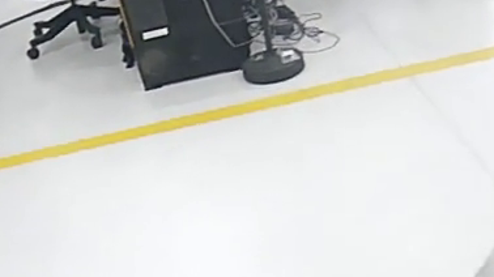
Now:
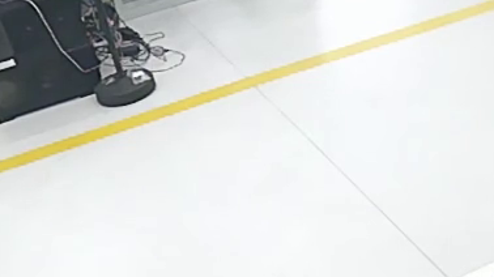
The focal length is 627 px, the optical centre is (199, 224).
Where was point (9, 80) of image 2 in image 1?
[160, 48]
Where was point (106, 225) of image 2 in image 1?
[233, 201]
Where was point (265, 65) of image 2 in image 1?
[425, 56]
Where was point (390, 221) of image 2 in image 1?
out of view
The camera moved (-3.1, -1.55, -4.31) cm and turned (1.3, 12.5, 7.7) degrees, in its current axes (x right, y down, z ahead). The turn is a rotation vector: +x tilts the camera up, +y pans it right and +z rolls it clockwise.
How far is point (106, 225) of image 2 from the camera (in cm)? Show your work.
In image 1: (233, 201)
Lens distortion: small
Corrected for the turn = (233, 201) rotated by (-1.3, -12.5, -7.7) degrees = (93, 220)
Disparity in x = 93 - 106 = -13 px
Pixels from centre = 93 - 199 = -106 px
Depth = (focal length * move right - pixels from centre * move ahead) / disparity = (627 * (-3.1) - (-106) * (-4.31)) / (-13) = (-1943.7 - 456.86) / (-13) = -2400.56 / (-13) = 184.7 cm
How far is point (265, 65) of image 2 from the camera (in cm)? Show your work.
In image 1: (425, 56)
Lens distortion: small
Corrected for the turn = (425, 56) rotated by (-1.3, -12.5, -7.7) degrees = (257, 61)
Disparity in x = 257 - 265 = -8 px, too small to triangulate
Estimated depth: about 253.2 cm
